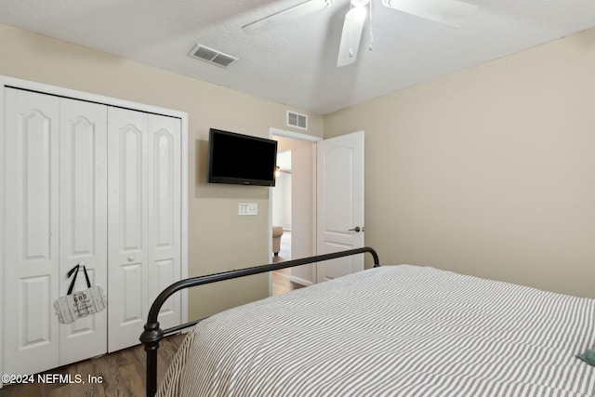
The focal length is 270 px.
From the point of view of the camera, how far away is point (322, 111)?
3.58 metres

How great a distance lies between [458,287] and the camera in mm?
1500

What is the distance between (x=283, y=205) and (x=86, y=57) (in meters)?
8.63

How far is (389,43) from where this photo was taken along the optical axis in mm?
2023

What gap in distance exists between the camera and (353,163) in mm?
3131

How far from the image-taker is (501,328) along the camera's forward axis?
1028 millimetres

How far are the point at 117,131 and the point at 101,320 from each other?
59.9 inches

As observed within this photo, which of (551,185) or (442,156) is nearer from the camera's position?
(551,185)

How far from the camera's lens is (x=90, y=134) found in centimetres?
209

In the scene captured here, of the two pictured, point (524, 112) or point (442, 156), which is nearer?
point (524, 112)

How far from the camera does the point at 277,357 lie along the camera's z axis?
0.80 meters

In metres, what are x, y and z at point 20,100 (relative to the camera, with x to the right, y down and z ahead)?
(-1.91, -0.67, 1.85)

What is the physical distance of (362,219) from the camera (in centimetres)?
303

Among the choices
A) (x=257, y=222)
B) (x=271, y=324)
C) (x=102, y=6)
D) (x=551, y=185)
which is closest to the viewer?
(x=271, y=324)

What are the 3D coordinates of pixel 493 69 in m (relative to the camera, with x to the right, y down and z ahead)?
(1.66, -1.10, 2.28)

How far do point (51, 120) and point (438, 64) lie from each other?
10.2 feet

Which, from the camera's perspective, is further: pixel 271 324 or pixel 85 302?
pixel 85 302

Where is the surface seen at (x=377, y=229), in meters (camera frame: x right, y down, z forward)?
(0.93, 0.36, 3.11)

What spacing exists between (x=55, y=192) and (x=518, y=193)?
3.54m

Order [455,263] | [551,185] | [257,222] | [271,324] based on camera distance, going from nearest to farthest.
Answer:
[271,324]
[551,185]
[455,263]
[257,222]

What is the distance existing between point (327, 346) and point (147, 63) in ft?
8.66

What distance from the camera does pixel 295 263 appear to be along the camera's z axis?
1609 mm

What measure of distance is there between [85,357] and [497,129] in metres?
3.78
